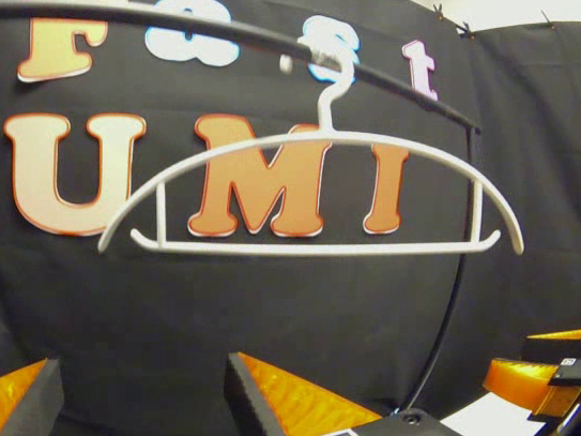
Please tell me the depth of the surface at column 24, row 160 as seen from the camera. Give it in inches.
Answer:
24.0 in.
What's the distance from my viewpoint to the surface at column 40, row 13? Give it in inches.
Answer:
5.3 in.
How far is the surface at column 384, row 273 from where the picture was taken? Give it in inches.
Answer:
43.4 in.
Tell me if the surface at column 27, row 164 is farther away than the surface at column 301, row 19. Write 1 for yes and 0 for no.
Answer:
0
